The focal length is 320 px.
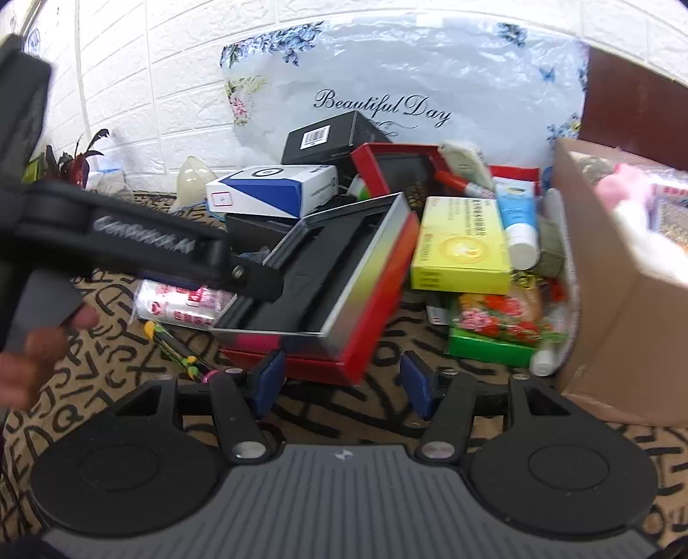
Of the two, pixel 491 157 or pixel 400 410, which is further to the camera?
pixel 491 157

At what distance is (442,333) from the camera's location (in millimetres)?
223

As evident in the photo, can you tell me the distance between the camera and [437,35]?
26.4cm

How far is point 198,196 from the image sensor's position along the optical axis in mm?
429

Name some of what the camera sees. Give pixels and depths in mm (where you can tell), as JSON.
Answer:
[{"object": "green packet", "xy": [494, 331], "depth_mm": 184}, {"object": "black foam insert", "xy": [339, 280]}, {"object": "white tube", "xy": [516, 214], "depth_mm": 235}, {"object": "pen", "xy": [180, 352], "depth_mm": 208}, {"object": "yellow box", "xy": [462, 245], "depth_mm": 214}]

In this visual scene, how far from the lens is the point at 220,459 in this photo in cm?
5.2

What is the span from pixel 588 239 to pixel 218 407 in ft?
0.715

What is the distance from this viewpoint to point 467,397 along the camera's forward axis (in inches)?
3.05

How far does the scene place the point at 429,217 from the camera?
252 mm

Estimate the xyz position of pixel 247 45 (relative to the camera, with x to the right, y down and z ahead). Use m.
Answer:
(-0.138, -0.332, 0.343)

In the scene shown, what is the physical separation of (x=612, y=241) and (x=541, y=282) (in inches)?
3.70

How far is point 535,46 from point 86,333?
0.549 metres

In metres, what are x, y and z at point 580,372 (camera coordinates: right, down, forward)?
(0.132, 0.050, 0.140)

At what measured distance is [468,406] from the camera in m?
0.073

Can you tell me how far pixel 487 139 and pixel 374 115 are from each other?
0.456ft

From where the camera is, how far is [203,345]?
22.9 centimetres

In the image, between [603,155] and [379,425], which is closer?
[379,425]

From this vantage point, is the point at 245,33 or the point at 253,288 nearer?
the point at 253,288
